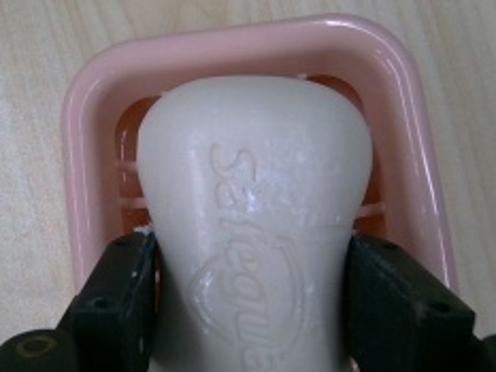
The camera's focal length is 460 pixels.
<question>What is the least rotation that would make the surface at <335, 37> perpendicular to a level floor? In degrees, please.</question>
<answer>79</answer>
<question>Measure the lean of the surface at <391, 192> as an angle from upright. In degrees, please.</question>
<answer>26</answer>
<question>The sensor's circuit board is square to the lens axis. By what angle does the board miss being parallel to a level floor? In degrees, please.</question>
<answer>10</answer>
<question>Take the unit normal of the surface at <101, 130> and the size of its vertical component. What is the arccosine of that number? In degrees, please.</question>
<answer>29</answer>
